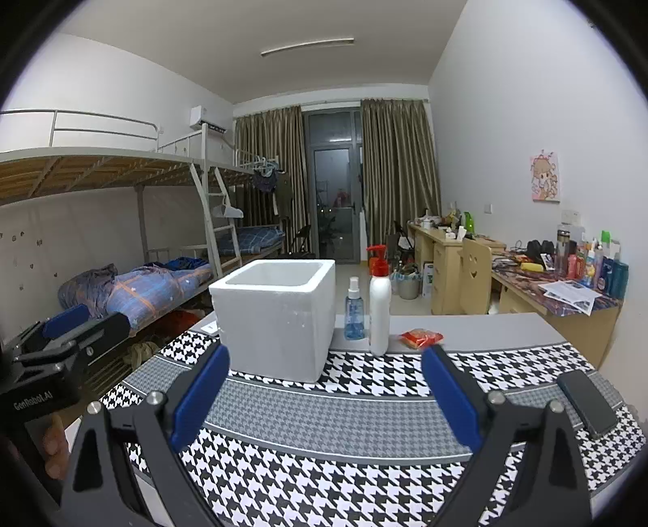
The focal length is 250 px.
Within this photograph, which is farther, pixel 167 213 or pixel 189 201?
pixel 189 201

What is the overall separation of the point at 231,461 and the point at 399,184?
3.937 meters

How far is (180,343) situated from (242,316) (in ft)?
0.863

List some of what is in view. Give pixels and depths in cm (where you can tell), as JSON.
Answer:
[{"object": "houndstooth cloth", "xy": [324, 410], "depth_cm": 31.7}, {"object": "dark phone", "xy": [587, 401]}, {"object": "small red soft packet", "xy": [421, 337], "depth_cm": 44.5}, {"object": "blue spray bottle", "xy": [354, 310], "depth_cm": 49.1}, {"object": "white pump bottle", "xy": [380, 302], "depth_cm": 41.0}, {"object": "white foam box", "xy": [278, 318], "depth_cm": 34.8}]

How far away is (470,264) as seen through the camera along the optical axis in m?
1.163

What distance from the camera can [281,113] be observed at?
137.96 inches

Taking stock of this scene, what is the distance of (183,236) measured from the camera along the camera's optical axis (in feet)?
9.304

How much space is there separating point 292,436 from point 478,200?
2607 mm

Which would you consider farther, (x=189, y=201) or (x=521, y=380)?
(x=189, y=201)

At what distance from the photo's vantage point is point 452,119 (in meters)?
2.371

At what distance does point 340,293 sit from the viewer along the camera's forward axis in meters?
2.883

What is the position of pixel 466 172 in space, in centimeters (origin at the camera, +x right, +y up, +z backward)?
(160.8, 117.8, -231.0)

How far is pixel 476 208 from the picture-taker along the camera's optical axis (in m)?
2.181

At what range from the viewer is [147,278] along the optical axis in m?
1.227

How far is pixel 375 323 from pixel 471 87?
273.9cm

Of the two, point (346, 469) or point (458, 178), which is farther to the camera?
point (458, 178)

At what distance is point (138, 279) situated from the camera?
1.180m

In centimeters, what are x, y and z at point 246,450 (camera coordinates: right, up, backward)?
(-9.8, -21.7, -24.1)
